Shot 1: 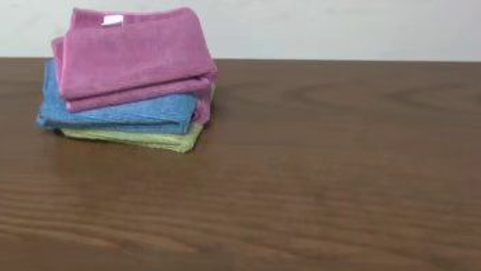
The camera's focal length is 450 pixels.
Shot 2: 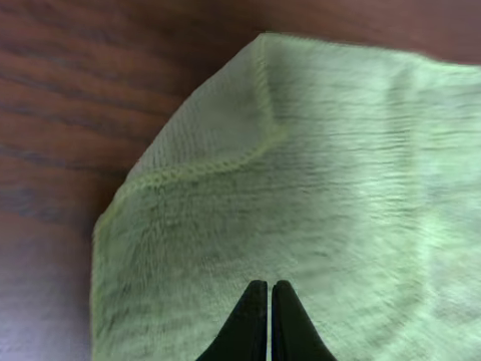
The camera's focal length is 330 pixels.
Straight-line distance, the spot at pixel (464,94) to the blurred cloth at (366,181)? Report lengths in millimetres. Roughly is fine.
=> I get 88 mm.
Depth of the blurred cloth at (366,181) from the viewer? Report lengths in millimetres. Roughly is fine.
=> 148 mm, roughly.
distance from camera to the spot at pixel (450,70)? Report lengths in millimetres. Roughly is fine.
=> Approximately 172 mm.
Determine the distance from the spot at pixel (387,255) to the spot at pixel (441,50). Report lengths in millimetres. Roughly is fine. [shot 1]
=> Around 403 mm, point to point.
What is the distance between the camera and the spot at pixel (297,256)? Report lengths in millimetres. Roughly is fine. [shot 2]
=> Depth: 135 mm.
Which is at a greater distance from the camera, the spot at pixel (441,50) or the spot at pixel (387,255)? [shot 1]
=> The spot at pixel (441,50) sits farther back.
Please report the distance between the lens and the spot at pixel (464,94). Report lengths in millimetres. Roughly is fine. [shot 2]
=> About 174 mm.
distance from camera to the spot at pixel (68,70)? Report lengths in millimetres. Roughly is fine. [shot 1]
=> 391 mm or so.
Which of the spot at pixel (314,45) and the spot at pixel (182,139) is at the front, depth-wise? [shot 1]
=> The spot at pixel (182,139).
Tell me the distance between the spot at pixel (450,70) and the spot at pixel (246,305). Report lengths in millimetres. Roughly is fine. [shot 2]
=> They're about 176 mm apart.
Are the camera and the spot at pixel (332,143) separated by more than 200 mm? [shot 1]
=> yep
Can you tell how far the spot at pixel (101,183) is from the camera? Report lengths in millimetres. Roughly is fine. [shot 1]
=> The camera is 384 mm from the spot at pixel (101,183).
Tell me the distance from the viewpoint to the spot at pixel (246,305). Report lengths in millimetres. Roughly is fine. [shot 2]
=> 76 mm.
